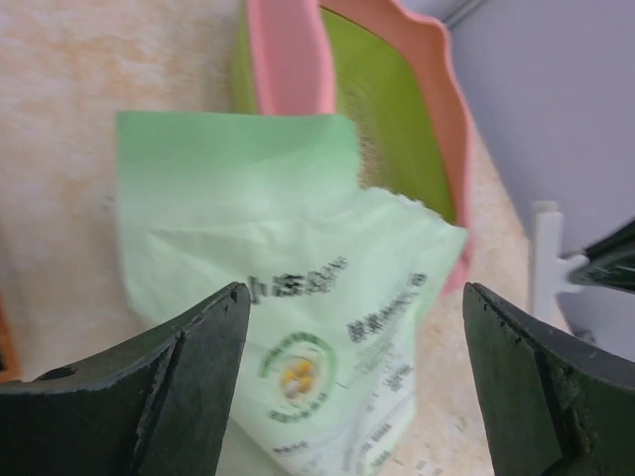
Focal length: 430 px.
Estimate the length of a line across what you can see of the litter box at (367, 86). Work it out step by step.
Physical span: about 28.7 cm
Edges: (239, 28), (470, 133)
Apparent span = sqrt((470 - 239)^2 + (133 - 28)^2) = 254 px
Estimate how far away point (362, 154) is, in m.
0.591
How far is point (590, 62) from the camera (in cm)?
77.3
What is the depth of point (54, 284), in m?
0.316
